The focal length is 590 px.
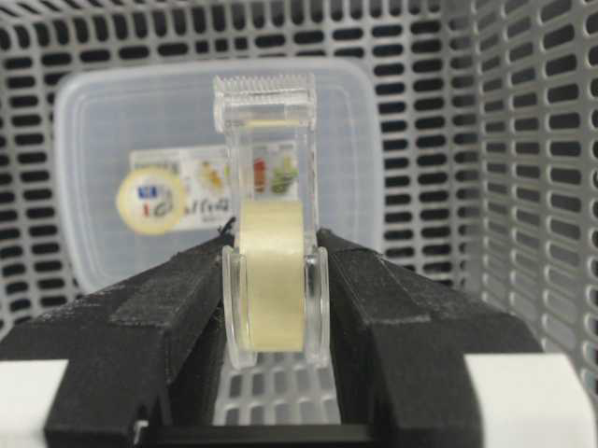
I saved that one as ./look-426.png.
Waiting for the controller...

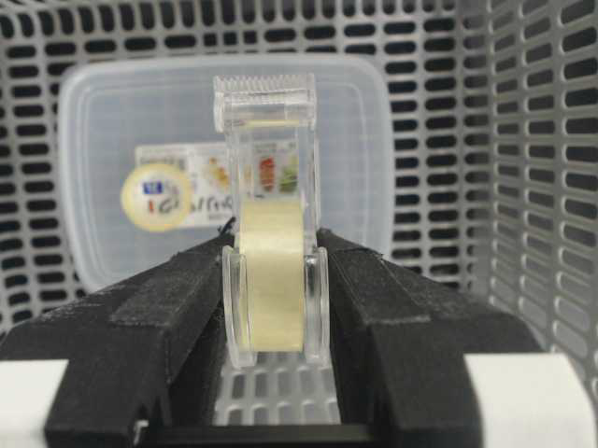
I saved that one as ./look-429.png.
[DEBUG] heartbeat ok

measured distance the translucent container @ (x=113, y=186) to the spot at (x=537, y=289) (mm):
287
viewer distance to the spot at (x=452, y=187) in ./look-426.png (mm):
466
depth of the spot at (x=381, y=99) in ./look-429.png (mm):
370
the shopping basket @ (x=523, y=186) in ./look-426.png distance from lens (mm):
396
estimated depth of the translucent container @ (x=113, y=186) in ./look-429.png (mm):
374
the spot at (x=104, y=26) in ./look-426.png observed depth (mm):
447
